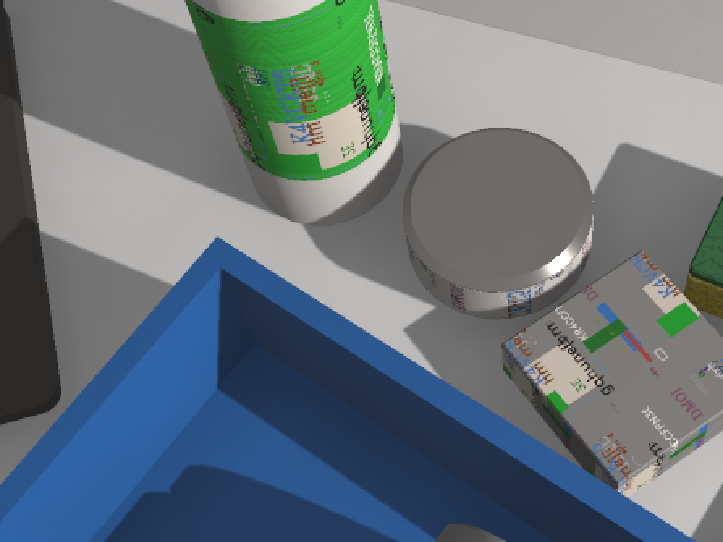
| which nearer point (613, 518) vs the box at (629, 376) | point (613, 518) |
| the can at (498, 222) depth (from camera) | 0.57 m |
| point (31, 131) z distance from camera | 0.67 m |
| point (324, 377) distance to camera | 0.56 m |
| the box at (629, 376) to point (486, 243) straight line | 0.09 m |
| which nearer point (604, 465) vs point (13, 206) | point (604, 465) |
